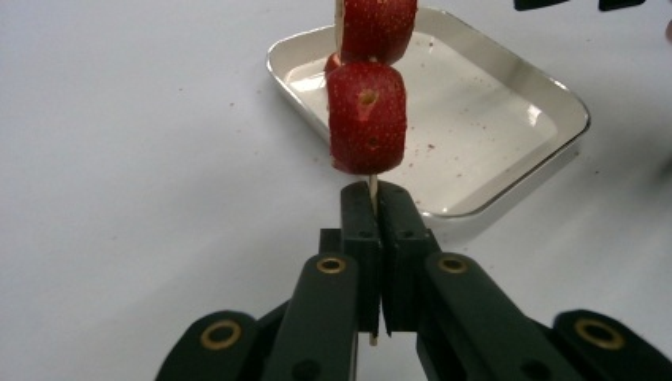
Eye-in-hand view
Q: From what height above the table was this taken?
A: about 13.4 cm
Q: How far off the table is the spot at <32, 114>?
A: about 0.0 cm
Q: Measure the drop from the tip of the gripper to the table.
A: about 4.0 cm
